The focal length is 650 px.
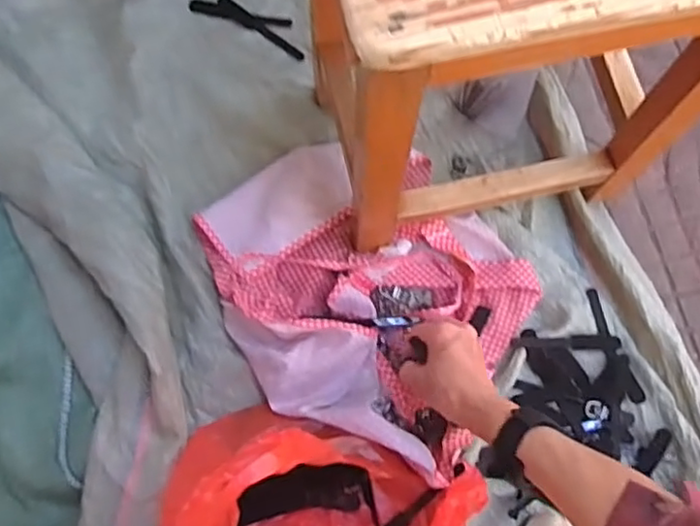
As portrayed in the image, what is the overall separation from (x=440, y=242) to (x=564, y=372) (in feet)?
0.63

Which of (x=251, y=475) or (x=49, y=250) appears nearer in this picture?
(x=251, y=475)

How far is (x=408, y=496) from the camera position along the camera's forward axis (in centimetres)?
64.6

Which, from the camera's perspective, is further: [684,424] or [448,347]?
[684,424]

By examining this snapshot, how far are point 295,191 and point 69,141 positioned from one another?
0.26 m

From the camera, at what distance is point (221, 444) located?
1.977 ft

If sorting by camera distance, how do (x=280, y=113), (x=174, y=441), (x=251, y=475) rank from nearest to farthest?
(x=251, y=475) → (x=174, y=441) → (x=280, y=113)

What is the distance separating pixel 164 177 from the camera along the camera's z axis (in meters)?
0.73

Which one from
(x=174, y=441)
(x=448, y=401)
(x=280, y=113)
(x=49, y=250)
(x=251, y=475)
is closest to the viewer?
(x=251, y=475)

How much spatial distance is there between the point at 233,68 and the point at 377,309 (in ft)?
1.11

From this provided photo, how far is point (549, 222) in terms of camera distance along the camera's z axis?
2.409 ft

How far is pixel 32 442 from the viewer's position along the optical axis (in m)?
0.65

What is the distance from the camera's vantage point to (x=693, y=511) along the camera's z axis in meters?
0.38

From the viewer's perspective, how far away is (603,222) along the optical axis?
73.1cm

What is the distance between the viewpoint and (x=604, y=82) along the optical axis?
26.22 inches

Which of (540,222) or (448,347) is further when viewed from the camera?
(540,222)

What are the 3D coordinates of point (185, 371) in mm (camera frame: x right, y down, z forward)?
(-176, 116, 690)

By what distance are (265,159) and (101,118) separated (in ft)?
0.62

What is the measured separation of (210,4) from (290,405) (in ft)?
1.62

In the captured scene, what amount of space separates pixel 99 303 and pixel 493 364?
42.0 cm

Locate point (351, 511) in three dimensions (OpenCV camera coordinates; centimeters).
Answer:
(0.1, 25.3, 65.7)

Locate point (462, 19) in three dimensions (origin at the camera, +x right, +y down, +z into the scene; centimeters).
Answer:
(6.6, -14.3, 37.9)

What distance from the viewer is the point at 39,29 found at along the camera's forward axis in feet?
2.49
